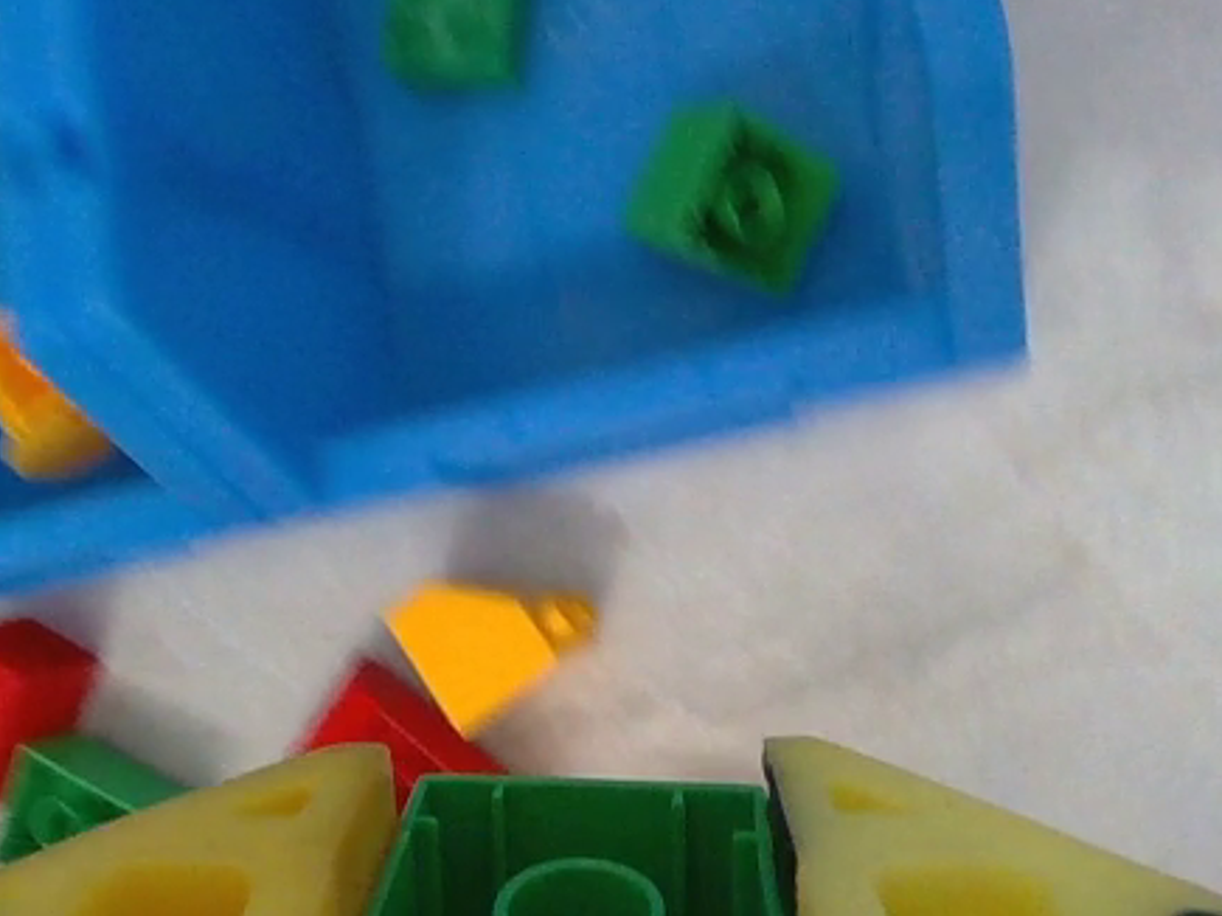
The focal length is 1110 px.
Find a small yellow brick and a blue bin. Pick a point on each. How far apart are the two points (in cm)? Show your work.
Small yellow brick: pixel (481, 647), depth ≈ 24.1 cm
Blue bin: pixel (324, 285), depth ≈ 26.0 cm
Gap in the image plane ≈ 8.9 cm
Depth gap = 26.0 - 24.1 = 1.9 cm
Distance = √(gap in the image plane² + depth gap²) = √(8.9² + 1.9²) = 9.1 cm
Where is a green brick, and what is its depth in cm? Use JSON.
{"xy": [456, 23], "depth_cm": 27.2}
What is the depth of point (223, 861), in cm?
7.0
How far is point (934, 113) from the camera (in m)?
0.153
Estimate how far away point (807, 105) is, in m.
0.259
